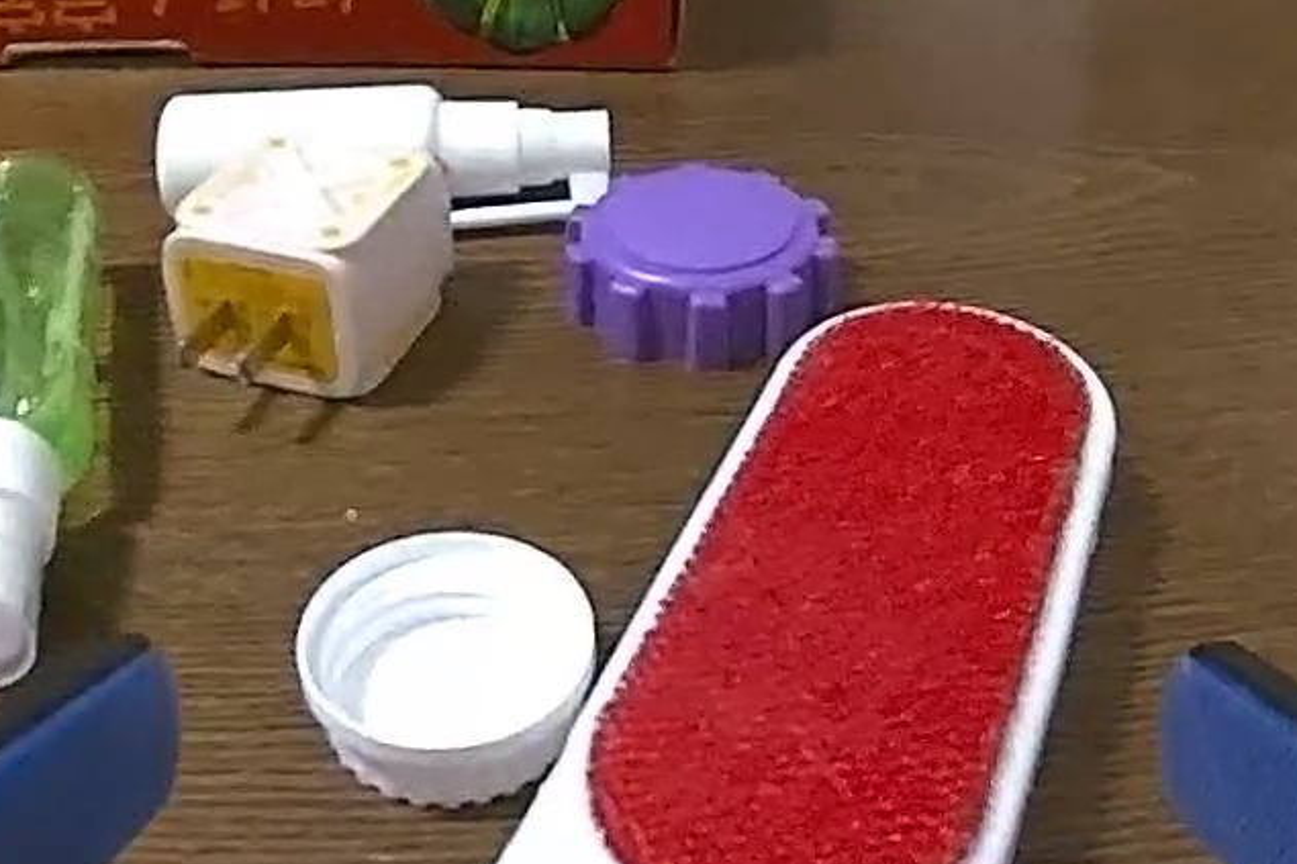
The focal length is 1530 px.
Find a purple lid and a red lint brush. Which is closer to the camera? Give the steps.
Purple lid: pixel (689, 262), depth ~ 28.4 cm
Red lint brush: pixel (779, 816), depth ~ 16.3 cm
Comparison: 16.3 < 28.4
Closer: red lint brush
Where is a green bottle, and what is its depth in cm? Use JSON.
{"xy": [9, 401], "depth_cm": 23.0}
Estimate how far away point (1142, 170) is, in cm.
35.4
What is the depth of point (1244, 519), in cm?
24.8
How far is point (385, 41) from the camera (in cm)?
39.2
